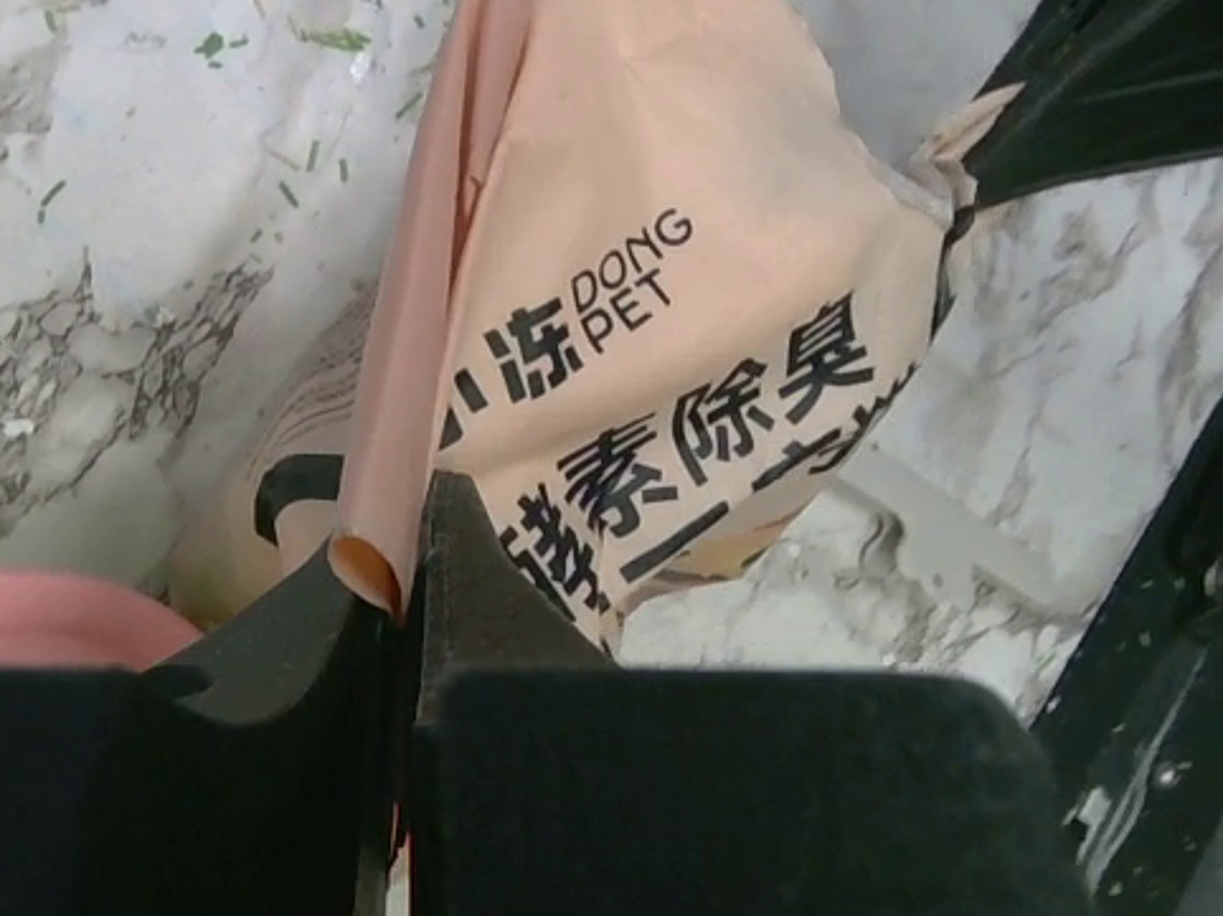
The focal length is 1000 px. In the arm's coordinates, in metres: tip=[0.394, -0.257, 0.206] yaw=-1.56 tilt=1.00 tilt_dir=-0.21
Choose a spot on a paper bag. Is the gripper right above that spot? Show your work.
Paper bag: at (655, 300)
Where the gripper would land: (251, 478)
Offset right in the image ≈ 0.041 m
Offset up in the image ≈ 0.032 m
Image right, in the arm's axes = (cos(yaw), sin(yaw)) = (cos(-1.56), sin(-1.56)) = (0.011, -1.000)
Image up, in the arm's axes = (-sin(yaw), cos(yaw)) = (1.000, 0.011)
Move = offset right × image right + offset up × image up = 0.041 × (0.011, -1.000) + 0.032 × (1.000, 0.011) = (0.032, -0.041) m
Target = tip + move = (0.394, -0.257) + (0.032, -0.041) = (0.426, -0.298) m
Distance to move = √(0.032² + (-0.041)²) = 0.052 m
Lined up (within 0.02 m)? 0.052 ≥ 0.02, so no
